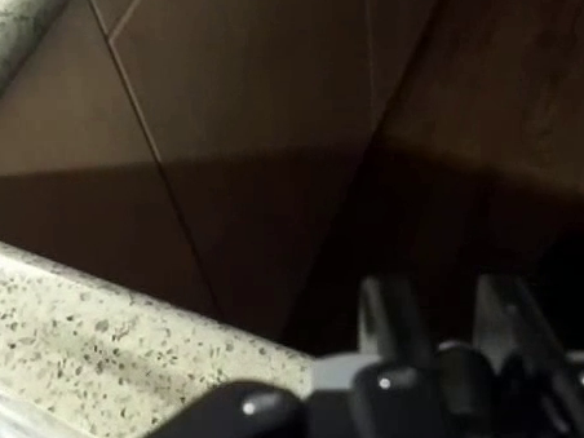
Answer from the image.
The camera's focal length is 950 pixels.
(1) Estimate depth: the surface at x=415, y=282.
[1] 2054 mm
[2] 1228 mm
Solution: [2] 1228 mm
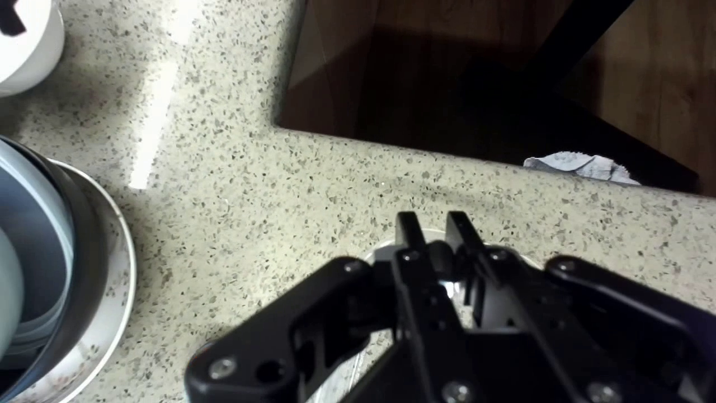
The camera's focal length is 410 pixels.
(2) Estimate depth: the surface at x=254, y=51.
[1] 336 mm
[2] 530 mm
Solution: [1] 336 mm
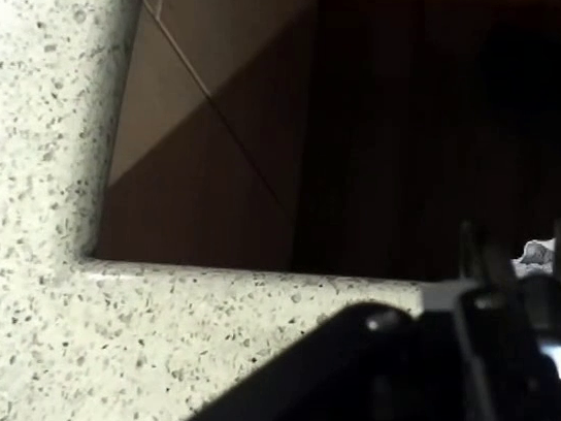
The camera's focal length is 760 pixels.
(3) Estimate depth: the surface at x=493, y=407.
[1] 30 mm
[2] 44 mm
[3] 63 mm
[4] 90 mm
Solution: [4] 90 mm
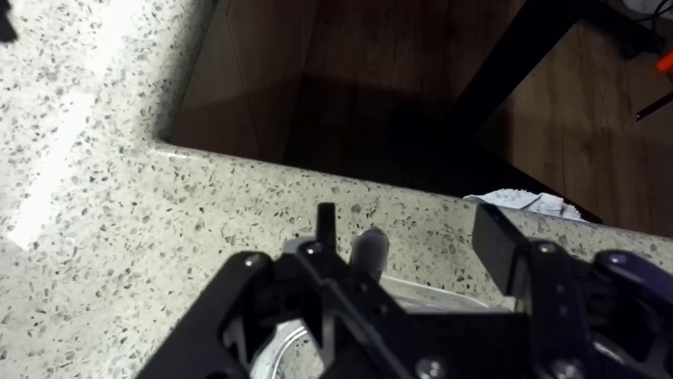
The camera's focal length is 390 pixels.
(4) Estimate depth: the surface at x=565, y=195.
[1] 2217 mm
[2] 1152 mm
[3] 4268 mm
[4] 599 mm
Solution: [2] 1152 mm
